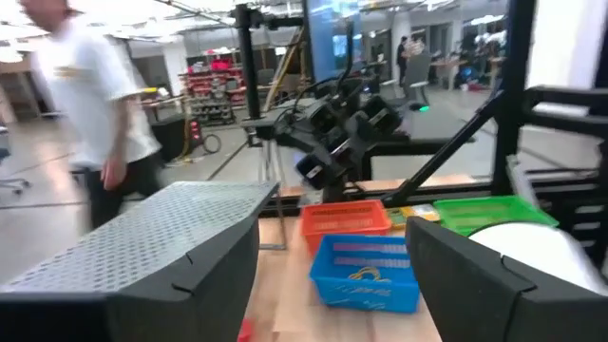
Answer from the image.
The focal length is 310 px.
farther-by point (x=560, y=55) vs point (x=561, y=112) = 8.0 ft
point (x=532, y=142) depth estimate = 11.3 ft
point (x=532, y=142) to point (x=44, y=150) straight line = 22.8 ft
more distant: point (x=421, y=37) or point (x=453, y=306) = point (x=421, y=37)
lens-to-point (x=44, y=150) distance = 16.1 ft
point (x=49, y=240) camera depth = 8.4 ft
